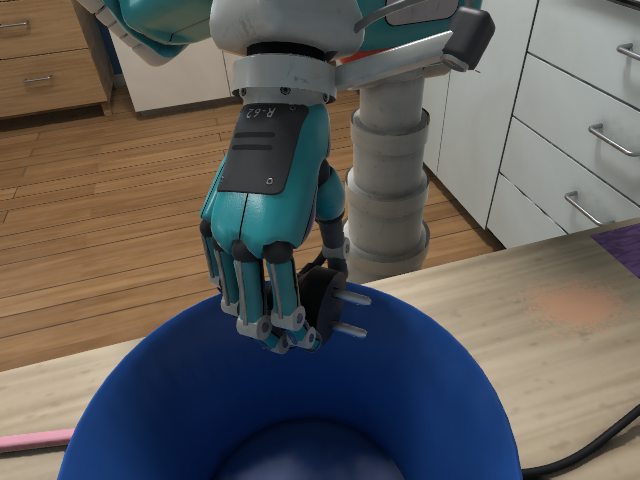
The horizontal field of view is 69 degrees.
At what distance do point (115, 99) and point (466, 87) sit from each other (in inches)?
82.79

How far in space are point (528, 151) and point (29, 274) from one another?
163.2cm

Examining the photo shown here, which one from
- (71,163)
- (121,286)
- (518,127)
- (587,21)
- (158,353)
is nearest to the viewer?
(158,353)

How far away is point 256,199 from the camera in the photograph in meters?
0.176

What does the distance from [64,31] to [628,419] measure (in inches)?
102.95

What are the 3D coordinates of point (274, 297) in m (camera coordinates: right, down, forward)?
(-0.018, 0.023, 0.183)

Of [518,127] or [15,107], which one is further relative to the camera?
[15,107]

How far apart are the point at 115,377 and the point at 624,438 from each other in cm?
32.2

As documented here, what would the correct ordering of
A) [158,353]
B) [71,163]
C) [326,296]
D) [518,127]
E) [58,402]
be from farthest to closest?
[71,163] → [518,127] → [58,402] → [158,353] → [326,296]

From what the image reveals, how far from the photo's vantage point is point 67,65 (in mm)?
2297

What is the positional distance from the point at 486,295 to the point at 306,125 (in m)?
0.294

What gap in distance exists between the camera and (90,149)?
2.260m

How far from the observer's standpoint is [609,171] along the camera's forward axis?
3.265 feet

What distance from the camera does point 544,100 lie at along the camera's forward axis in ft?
3.738

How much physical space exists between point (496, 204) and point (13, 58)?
2.287 m

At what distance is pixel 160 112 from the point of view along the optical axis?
2.531 metres

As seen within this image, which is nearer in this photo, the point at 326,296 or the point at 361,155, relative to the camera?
the point at 326,296

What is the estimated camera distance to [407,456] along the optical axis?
0.950 feet

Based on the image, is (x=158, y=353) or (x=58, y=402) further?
(x=58, y=402)

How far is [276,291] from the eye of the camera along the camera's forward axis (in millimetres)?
178

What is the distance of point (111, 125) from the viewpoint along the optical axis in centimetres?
245.1

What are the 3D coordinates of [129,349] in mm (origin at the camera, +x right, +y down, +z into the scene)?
(-159, 91, 387)

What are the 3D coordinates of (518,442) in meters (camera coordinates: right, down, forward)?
(0.133, 0.136, 0.311)
